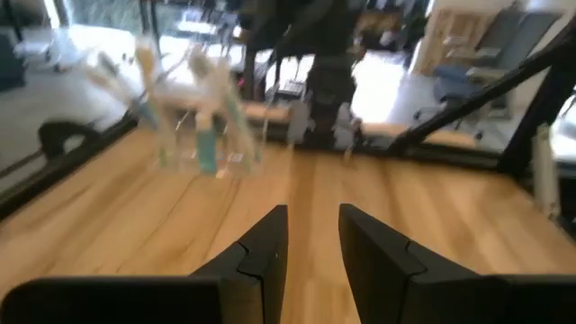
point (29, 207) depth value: 14.1 in.
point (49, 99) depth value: 104.6 in.
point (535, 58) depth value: 17.5 in.
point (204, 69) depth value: 15.0 in.
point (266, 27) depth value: 10.4 in.
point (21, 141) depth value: 79.0 in.
